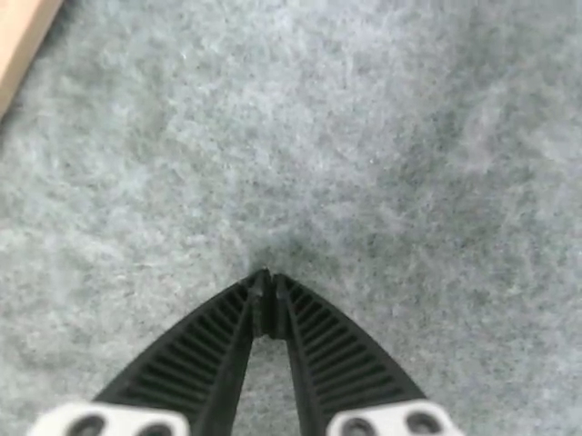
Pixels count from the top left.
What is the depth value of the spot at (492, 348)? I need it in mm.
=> 131 millimeters
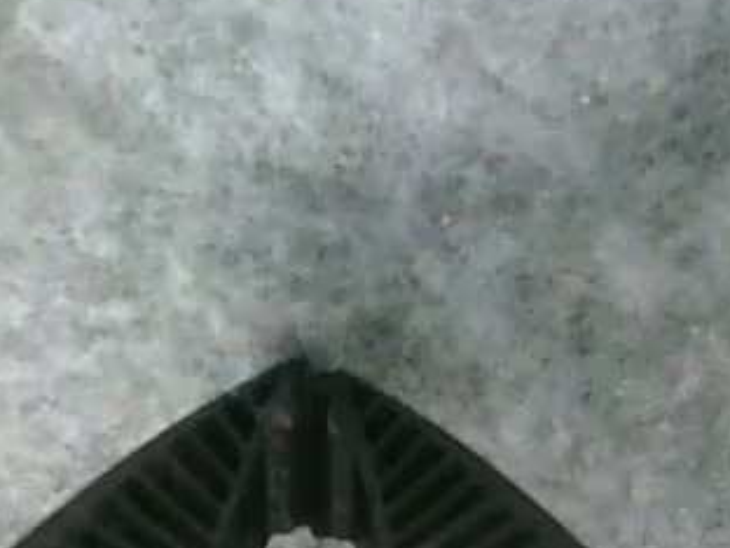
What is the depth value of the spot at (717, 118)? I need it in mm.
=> 110 millimeters
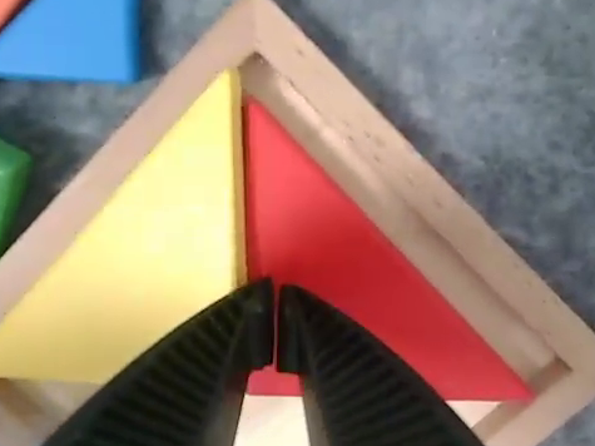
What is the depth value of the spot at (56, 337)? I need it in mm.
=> 136 millimeters
